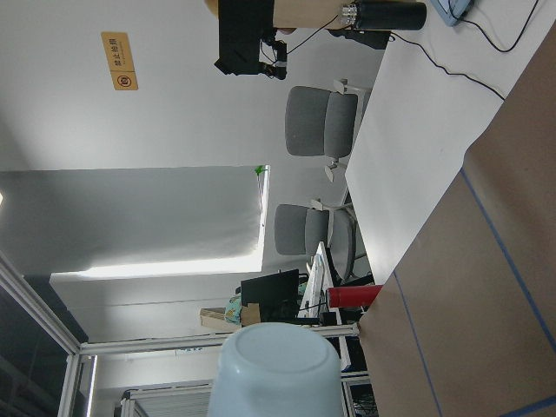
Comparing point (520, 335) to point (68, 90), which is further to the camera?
point (68, 90)

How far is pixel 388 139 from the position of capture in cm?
133.0

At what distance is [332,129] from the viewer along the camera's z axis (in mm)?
2446

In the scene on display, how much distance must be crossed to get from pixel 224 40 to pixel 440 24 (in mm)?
579

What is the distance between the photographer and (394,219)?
51.40 inches

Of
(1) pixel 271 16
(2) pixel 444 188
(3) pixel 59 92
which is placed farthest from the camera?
(3) pixel 59 92

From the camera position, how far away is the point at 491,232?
0.684 meters

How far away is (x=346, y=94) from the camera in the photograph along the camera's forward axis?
92.06 inches

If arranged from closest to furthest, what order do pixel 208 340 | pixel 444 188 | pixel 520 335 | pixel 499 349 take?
pixel 520 335 < pixel 499 349 < pixel 444 188 < pixel 208 340

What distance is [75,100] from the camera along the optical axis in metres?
2.728

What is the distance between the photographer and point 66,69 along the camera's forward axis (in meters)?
2.559

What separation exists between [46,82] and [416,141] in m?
2.483

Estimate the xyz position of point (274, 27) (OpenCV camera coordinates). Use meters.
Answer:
(-0.012, -0.509, 1.137)

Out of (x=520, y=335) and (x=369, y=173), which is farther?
(x=369, y=173)

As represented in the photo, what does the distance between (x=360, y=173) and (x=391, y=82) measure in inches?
16.25

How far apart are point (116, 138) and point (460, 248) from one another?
280.3 cm

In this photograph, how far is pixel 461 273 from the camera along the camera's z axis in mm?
774

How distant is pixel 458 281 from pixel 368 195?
0.765 m

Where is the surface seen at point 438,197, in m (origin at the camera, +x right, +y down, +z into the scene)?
(0.412, -0.025, 1.039)

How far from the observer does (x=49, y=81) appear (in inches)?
102.44

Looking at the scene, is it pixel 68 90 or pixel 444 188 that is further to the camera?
pixel 68 90

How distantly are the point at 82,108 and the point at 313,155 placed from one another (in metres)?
1.632

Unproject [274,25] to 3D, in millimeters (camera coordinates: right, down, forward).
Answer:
(-14, -511, 1130)
